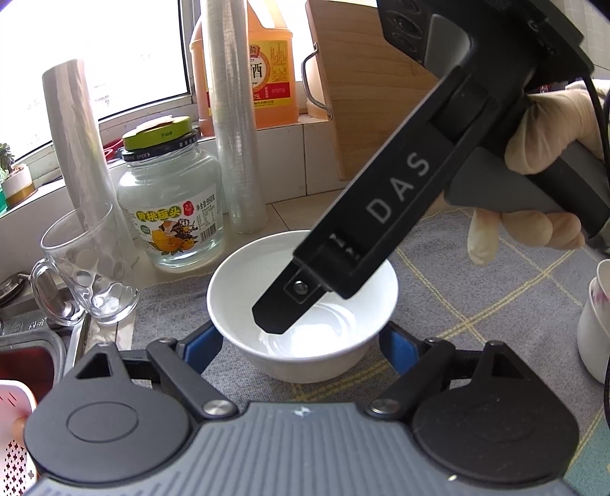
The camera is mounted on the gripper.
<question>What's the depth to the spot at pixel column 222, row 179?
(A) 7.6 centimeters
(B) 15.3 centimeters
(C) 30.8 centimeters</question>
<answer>(C) 30.8 centimeters</answer>
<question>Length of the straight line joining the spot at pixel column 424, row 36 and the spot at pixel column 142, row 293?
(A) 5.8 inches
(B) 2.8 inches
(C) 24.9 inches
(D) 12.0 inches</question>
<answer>(D) 12.0 inches</answer>
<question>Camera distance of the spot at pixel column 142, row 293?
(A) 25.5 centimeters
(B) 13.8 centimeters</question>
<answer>(A) 25.5 centimeters</answer>
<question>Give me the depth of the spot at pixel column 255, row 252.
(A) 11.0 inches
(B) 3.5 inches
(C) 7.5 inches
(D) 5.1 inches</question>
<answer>(C) 7.5 inches</answer>
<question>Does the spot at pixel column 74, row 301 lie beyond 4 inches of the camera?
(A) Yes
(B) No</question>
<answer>(A) Yes</answer>
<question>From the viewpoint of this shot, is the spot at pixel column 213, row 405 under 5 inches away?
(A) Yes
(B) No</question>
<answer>(A) Yes</answer>
